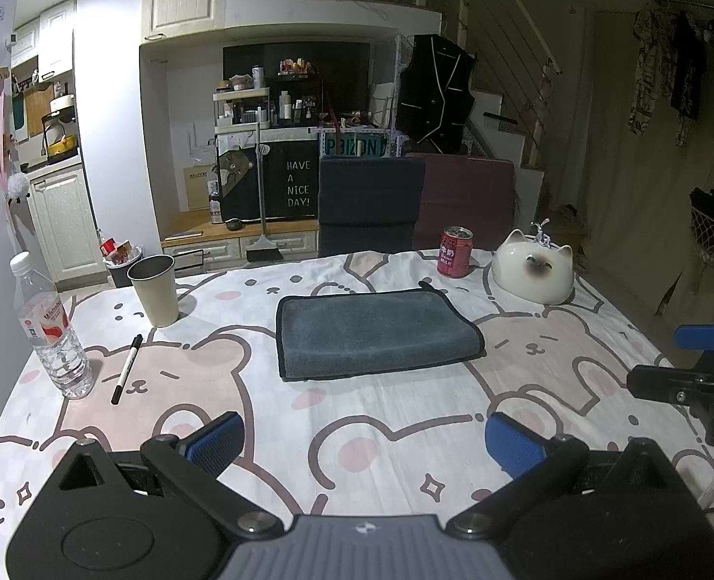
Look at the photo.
**Question:** Is it the surface at (220, 143) or the surface at (498, 390) that's closer to the camera?
A) the surface at (220, 143)
B) the surface at (498, 390)
**Answer:** B) the surface at (498, 390)

**Question:** Is it the table near (415, 414) or the surface at (600, 456) that's closer to the camera?
A) the surface at (600, 456)
B) the table near (415, 414)
**Answer:** A) the surface at (600, 456)

**Question:** Is it the surface at (99, 343) or the surface at (640, 179) that's closer to the camera?
A) the surface at (640, 179)
B) the surface at (99, 343)
**Answer:** B) the surface at (99, 343)

**Question:** Is it the surface at (471, 164) or the surface at (449, 241) that's closer to the camera?
A) the surface at (449, 241)
B) the surface at (471, 164)
**Answer:** A) the surface at (449, 241)

**Question:** Now find how far the surface at (449, 241) is from the table near (415, 414).
A) 379 mm
B) 558 mm
**Answer:** A) 379 mm

